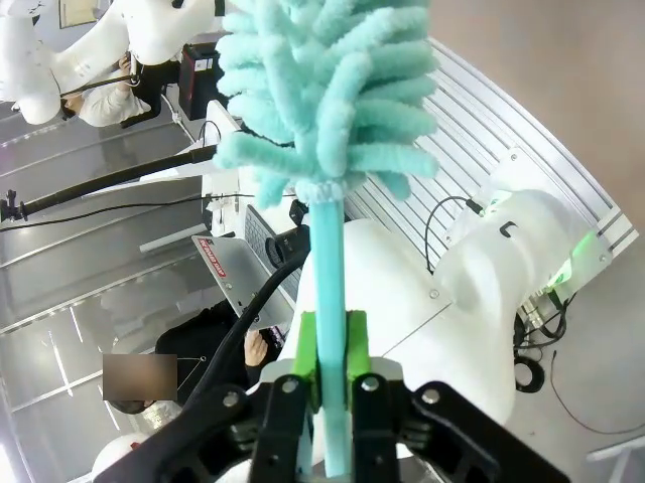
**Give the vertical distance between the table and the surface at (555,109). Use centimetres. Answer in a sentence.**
Measured up from the table, the surface at (555,109) is at 14.0 cm.

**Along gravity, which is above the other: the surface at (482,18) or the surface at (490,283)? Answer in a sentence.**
The one that's higher is the surface at (490,283).

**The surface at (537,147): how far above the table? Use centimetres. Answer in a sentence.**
Measured up from the table, the surface at (537,147) is at 0.0 cm.

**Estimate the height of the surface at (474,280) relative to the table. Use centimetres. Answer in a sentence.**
Measured up from the table, the surface at (474,280) is at 26.9 cm.

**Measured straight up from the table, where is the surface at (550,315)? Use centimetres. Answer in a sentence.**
Relative to the table, the height of the surface at (550,315) is 4.3 cm.

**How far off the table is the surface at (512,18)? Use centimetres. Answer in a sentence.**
Measured up from the table, the surface at (512,18) is at 13.8 cm.

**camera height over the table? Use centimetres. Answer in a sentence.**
The camera is 56.3 cm above the table.

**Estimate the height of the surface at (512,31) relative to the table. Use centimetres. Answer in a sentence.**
Measured up from the table, the surface at (512,31) is at 13.8 cm.

